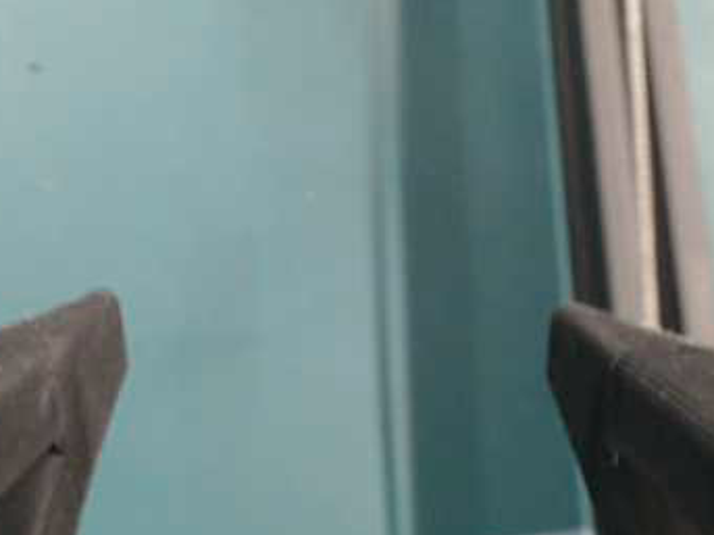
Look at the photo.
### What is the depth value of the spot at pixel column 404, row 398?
About 24.8 cm.

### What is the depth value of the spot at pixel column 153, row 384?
About 23.9 cm.

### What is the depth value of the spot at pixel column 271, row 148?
About 26.5 cm.

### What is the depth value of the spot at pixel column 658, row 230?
About 23.5 cm.

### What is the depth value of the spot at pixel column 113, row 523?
About 22.6 cm.

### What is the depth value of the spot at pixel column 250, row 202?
About 25.9 cm.

